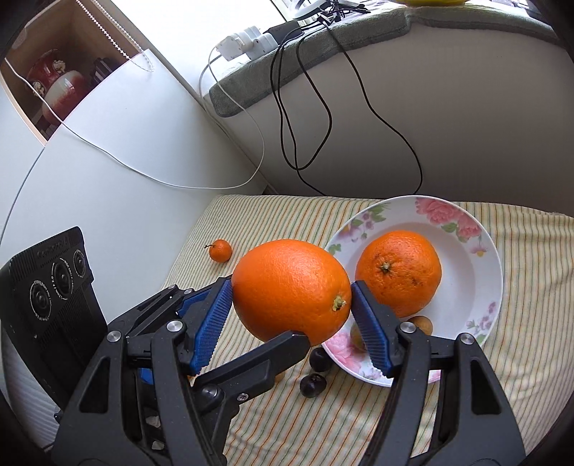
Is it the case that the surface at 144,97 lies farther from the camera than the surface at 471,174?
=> yes
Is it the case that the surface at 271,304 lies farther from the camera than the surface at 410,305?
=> no
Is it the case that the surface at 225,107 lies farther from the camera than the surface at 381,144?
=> yes
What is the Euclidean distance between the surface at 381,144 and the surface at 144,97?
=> They're about 490mm apart.
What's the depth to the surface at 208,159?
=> 489mm or so.
